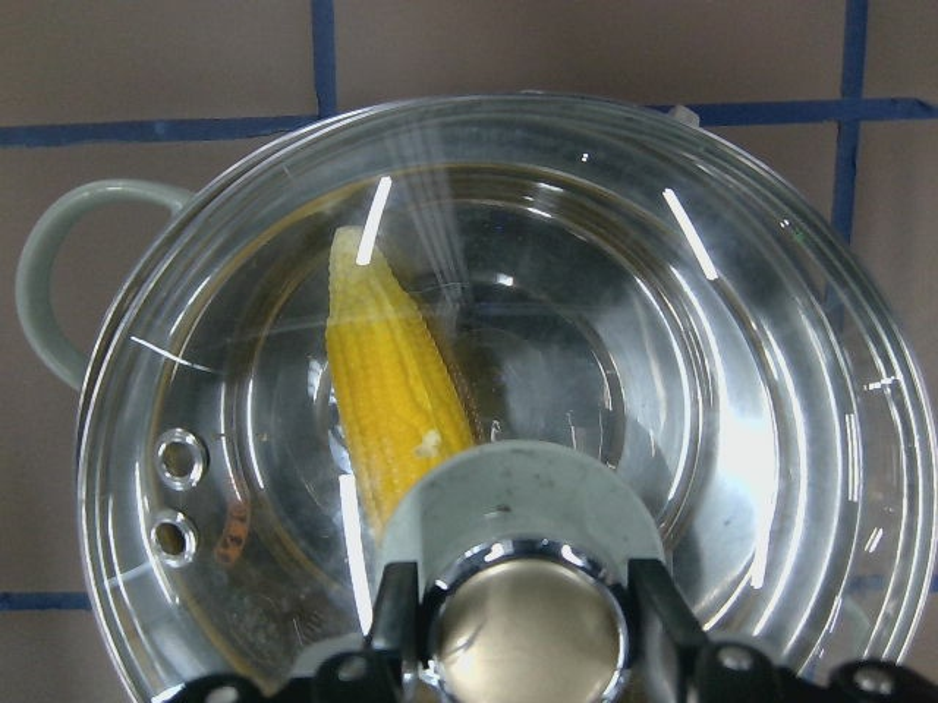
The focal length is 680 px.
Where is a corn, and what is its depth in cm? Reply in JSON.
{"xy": [405, 423], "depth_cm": 24.6}
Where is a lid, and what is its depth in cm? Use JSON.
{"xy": [584, 277], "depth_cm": 26.4}
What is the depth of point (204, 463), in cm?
22.0
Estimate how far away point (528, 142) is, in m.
0.20
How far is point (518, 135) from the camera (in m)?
0.20
